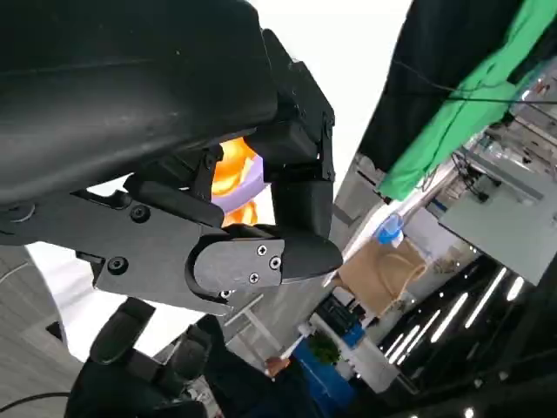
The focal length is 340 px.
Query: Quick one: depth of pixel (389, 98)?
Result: 0.795m
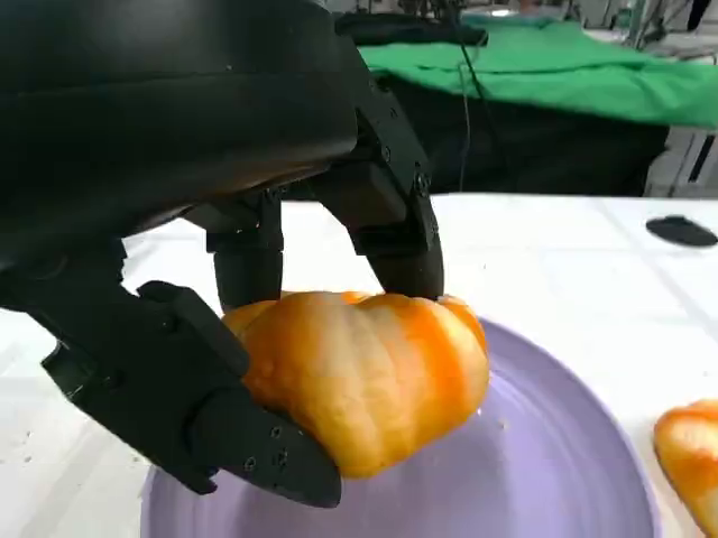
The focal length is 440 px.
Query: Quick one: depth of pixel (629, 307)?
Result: 0.312m
